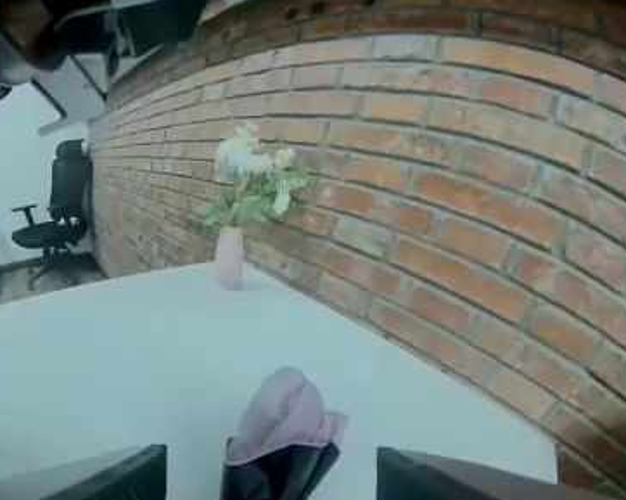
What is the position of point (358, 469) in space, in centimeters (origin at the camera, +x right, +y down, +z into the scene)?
(5.5, 20.7, 19.7)

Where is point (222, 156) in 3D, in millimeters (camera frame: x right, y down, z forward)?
(-162, -180, 473)

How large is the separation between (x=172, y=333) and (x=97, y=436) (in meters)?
0.18

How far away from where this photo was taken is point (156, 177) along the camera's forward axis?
0.93m

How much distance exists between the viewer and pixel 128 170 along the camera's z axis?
3.702 ft

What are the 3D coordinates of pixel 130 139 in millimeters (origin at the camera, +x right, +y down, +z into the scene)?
(-856, -600, 1103)

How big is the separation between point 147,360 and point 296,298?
316 mm

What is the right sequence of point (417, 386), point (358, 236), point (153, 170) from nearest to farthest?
point (417, 386), point (358, 236), point (153, 170)

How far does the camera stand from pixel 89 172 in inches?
66.69

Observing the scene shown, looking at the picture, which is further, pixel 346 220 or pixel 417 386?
pixel 346 220

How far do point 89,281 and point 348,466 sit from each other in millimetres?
2200

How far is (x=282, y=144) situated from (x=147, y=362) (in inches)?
19.36

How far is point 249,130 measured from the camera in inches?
18.05

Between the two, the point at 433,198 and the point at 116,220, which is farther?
the point at 116,220

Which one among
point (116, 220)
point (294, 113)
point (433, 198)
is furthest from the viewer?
point (116, 220)

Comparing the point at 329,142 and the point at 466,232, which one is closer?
the point at 466,232

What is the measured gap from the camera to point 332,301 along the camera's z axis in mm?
514

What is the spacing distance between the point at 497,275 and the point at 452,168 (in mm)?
165

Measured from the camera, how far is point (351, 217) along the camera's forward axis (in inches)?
19.11

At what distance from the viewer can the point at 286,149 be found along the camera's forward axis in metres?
0.53

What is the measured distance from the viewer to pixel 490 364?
13.78 inches

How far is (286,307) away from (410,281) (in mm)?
224

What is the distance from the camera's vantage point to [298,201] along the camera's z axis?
55.0cm
